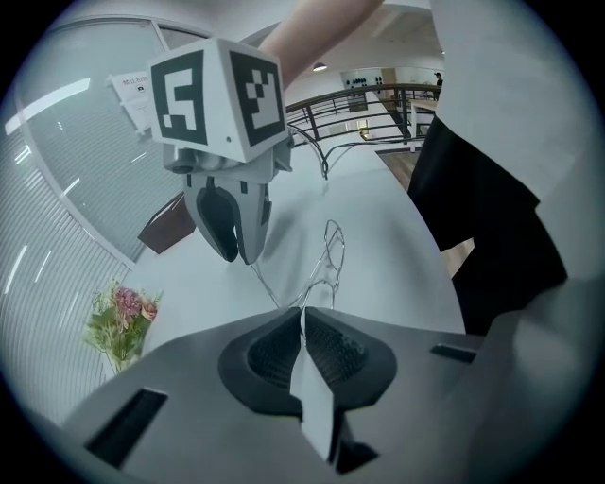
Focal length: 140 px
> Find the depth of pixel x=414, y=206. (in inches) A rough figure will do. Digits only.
7
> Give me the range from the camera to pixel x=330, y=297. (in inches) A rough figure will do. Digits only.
5
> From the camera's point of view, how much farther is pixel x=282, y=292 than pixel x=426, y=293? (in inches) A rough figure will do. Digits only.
2
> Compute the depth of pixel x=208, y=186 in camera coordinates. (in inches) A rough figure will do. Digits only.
5
